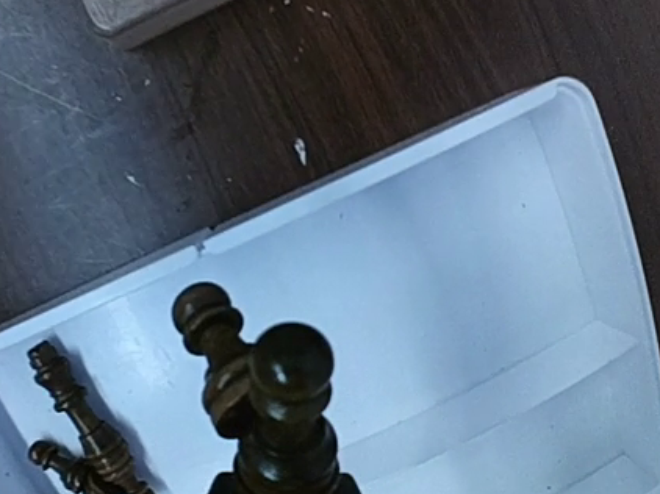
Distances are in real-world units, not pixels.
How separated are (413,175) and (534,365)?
0.302ft

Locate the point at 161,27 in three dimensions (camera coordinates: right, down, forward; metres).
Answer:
(-0.059, -0.078, 0.172)

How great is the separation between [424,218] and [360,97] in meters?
0.05

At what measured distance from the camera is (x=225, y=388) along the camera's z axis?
77 millimetres

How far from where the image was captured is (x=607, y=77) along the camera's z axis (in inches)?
7.83

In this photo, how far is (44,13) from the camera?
172 mm

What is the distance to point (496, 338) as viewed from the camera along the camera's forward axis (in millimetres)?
207

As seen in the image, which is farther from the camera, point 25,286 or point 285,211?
point 25,286

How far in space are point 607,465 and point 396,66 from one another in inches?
8.31

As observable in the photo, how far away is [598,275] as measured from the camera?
19.6cm

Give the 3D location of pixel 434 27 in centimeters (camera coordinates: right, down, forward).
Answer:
(4.1, -8.3, 18.8)

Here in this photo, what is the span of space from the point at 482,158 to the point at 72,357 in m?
0.18

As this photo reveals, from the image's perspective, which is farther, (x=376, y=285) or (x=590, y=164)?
(x=376, y=285)

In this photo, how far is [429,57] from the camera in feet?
0.62

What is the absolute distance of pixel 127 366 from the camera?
7.60 inches

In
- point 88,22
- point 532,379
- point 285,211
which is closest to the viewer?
point 285,211

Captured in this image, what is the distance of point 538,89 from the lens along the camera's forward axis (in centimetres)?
15.5

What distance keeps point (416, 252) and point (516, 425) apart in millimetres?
93

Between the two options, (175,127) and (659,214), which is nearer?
(175,127)

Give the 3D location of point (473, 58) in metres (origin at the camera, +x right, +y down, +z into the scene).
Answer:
(0.056, -0.072, 0.192)

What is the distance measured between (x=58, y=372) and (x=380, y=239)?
0.13 meters

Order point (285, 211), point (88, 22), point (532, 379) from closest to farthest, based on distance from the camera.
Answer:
point (285, 211) → point (88, 22) → point (532, 379)

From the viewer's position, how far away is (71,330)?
7.43 inches
